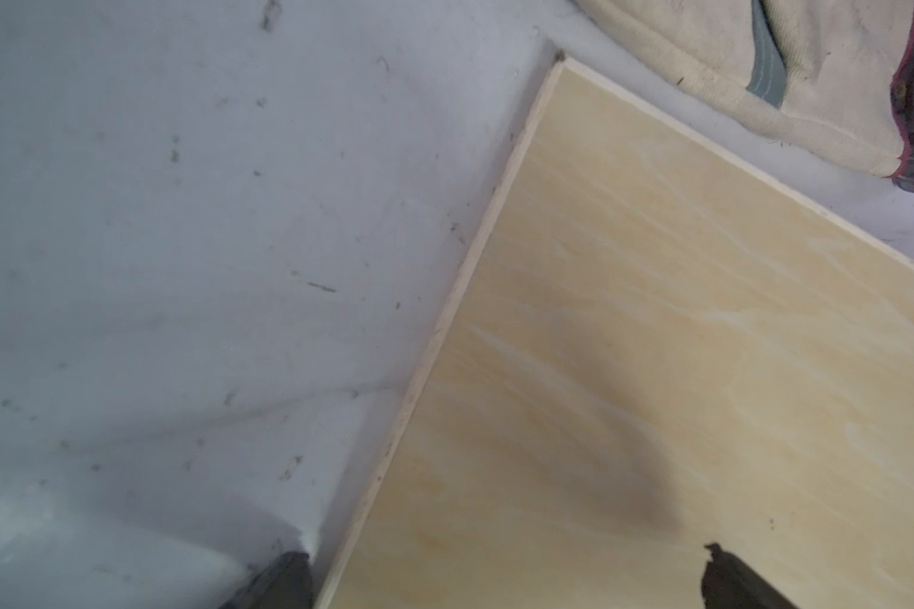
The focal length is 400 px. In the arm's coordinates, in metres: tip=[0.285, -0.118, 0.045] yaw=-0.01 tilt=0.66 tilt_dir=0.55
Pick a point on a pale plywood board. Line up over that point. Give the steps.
Pale plywood board: pixel (702, 373)
Going straight down, the gripper lands at: (486, 544)
Offset right in the image ~ 0.070 m
Offset up in the image ~ 0.039 m
Image right, in the arm's axes = (cos(yaw), sin(yaw)) = (cos(-0.01), sin(-0.01)) = (1.000, -0.010)
Image up, in the arm's axes = (-sin(yaw), cos(yaw)) = (0.010, 1.000)
Move = offset right * image right + offset up * image up = 0.070 * (1.000, -0.010) + 0.039 * (0.010, 1.000) = (0.070, 0.038) m
New position = tip + move = (0.285, -0.118) + (0.070, 0.038) = (0.355, -0.080) m
Length of the move = sqrt(0.070**2 + 0.038**2) = 0.080 m
Lined up already (within 0.02 m)? 0.080 >= 0.02, so no
